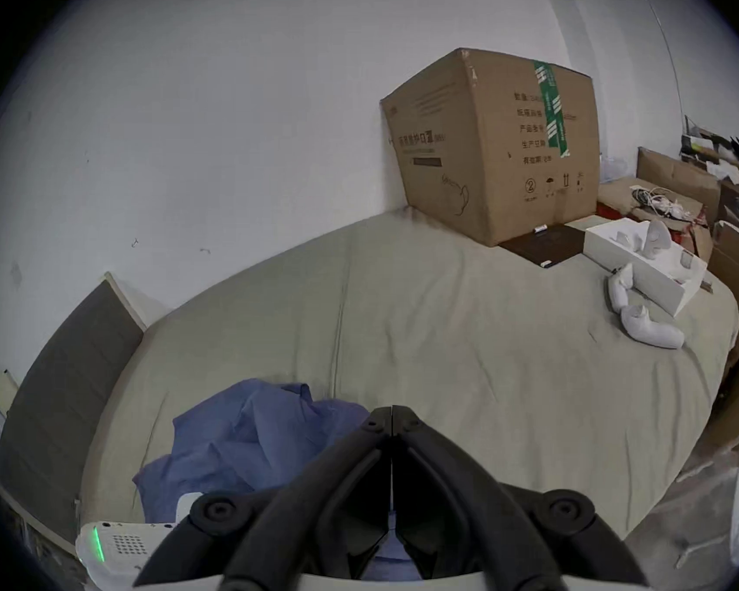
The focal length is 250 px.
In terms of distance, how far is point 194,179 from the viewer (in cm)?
79.1

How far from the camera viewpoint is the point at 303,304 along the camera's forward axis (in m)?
0.591

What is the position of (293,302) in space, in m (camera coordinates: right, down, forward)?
(-0.193, 0.015, 0.615)

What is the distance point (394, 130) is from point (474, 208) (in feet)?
1.761

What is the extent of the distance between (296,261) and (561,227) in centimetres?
86.9

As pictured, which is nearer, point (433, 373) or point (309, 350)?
point (433, 373)

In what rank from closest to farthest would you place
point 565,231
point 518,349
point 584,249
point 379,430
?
point 379,430 < point 518,349 < point 584,249 < point 565,231

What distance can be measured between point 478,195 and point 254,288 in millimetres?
735

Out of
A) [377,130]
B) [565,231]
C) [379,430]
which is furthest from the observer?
[377,130]

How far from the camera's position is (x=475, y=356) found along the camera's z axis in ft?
1.067

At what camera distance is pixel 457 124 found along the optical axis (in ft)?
1.567

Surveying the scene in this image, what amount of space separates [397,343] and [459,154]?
0.489m

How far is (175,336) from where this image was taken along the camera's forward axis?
0.722 meters

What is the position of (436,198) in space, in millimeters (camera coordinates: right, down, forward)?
(220, -326, 769)

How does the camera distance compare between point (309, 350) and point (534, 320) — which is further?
point (309, 350)

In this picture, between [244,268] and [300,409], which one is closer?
[300,409]

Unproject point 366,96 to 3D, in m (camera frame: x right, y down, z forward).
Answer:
(-0.031, -0.819, 0.809)

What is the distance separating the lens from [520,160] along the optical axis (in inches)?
18.29

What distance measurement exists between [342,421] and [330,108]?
105.5 centimetres

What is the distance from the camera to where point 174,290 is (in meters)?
0.970

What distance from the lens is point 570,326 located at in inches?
11.87

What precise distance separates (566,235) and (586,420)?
0.534 meters

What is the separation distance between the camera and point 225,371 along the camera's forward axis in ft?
1.545
